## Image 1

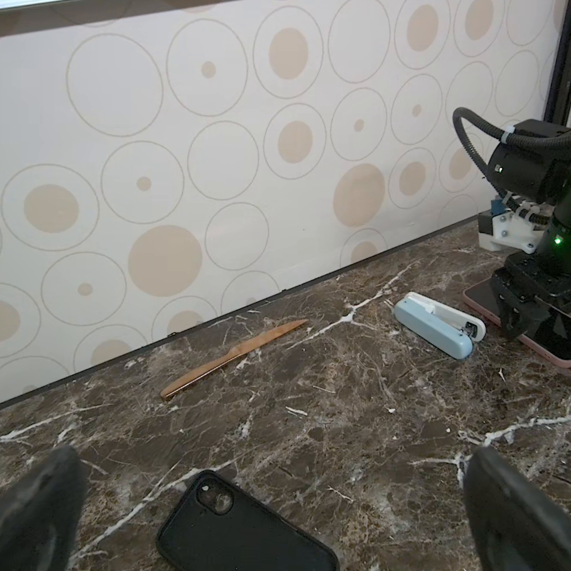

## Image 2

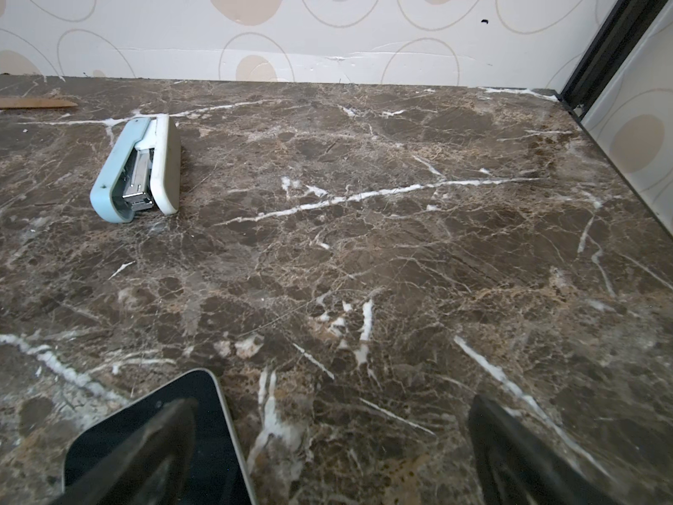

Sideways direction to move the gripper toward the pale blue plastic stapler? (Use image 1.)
right
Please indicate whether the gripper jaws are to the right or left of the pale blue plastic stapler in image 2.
right
